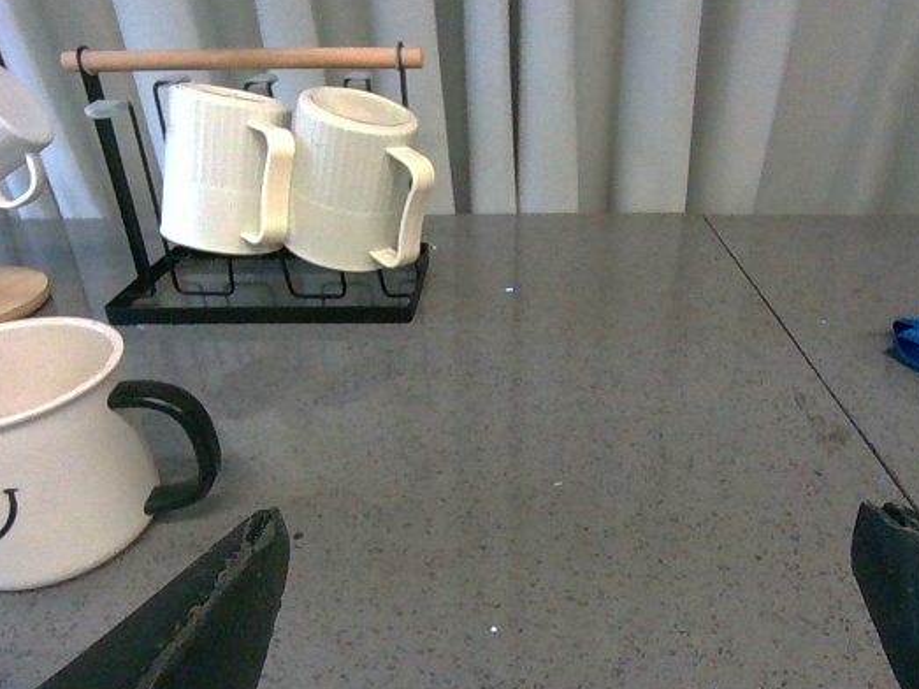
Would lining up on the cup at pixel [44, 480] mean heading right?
Nope.

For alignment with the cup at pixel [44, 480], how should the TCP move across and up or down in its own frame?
Left 181 mm; down 102 mm.

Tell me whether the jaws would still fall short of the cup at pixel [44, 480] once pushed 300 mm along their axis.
Nope.

